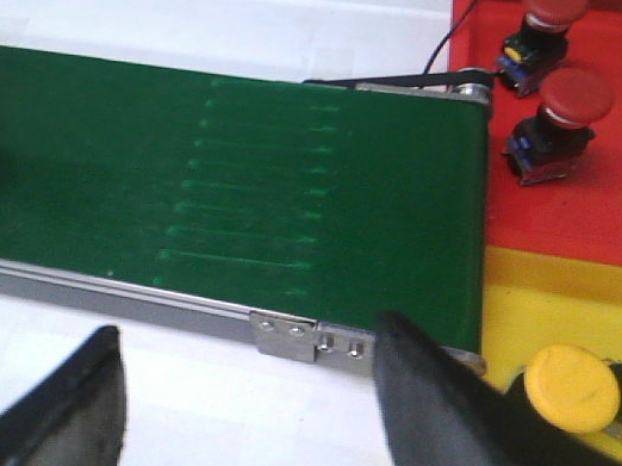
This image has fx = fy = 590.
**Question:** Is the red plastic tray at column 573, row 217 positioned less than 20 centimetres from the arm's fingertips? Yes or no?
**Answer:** No

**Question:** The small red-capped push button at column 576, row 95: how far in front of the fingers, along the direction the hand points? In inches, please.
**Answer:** ~9.3 inches

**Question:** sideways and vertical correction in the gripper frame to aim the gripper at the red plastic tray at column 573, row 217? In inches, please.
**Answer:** Right 8.1 inches and down 2.7 inches

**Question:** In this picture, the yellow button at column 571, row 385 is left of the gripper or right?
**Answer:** Right

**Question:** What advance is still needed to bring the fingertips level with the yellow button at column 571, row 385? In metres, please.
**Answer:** ~0.116 metres

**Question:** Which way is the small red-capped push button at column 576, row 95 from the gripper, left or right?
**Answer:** Right

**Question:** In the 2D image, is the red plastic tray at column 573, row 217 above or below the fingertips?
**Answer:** Above

